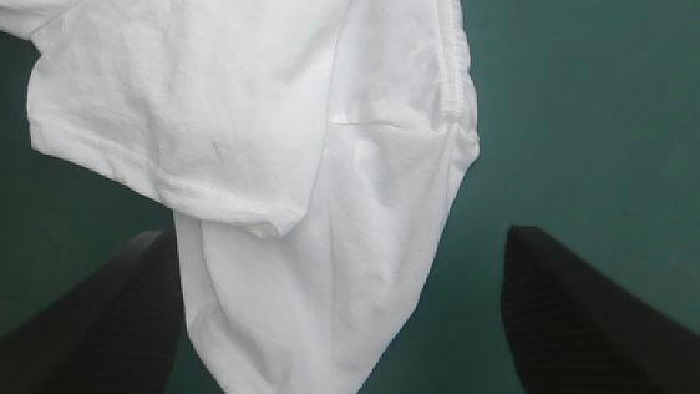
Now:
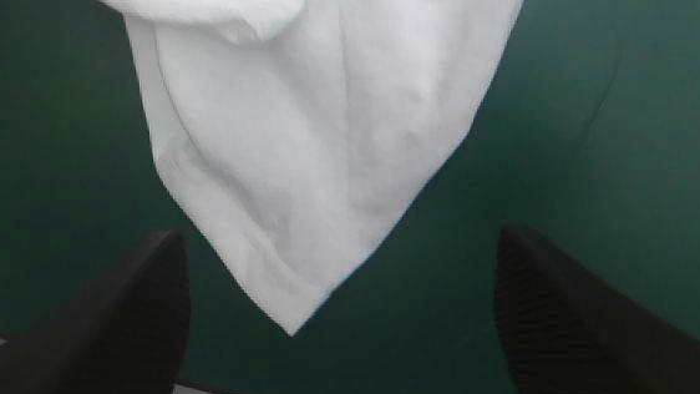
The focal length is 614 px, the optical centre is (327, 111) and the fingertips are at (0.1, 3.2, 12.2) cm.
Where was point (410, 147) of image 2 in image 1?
[376, 317]
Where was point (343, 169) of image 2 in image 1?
[328, 334]
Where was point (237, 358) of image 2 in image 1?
out of view
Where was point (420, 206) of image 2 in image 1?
[384, 363]
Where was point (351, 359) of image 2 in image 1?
out of view
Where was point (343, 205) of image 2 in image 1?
[328, 362]
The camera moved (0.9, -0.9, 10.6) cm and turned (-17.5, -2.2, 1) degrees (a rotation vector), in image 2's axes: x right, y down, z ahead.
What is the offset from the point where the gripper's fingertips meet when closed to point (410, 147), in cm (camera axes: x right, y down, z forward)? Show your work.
Match in image 1: (376, 317)
Lens distortion: small, but the parallax is too slight for a reliable depth
Estimated depth ≈ 22.2 cm
Right of the camera = (x − centre x) × depth ÷ focal length = (410 − 327) × 22.2 ÷ 614 = 3.0 cm
Down from the camera = (y − centre y) × depth ÷ focal length = (147 − 111) × 22.2 ÷ 614 = 1.3 cm
Offset = (right, down, depth) − fingertips = (3.0, 1.3, 22.2) − (0.1, 3.2, 12.2) = (2.9, -1.9, 10.0) cm
Between the fingers? no
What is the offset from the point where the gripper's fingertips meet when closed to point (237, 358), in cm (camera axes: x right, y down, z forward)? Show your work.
Match in image 1: out of view, so can't triangulate
Estimated depth ≈ 24.4 cm
Right of the camera = (x − centre x) × depth ÷ focal length = (237 − 327) × 24.4 ÷ 614 = -3.6 cm
Down from the camera = (y − centre y) × depth ÷ focal length = (358 − 111) × 24.4 ÷ 614 = 9.8 cm
Offset = (right, down, depth) − fingertips = (-3.6, 9.8, 24.4) − (0.1, 3.2, 12.2) = (-3.7, 6.6, 12.2) cm
Between the fingers? no
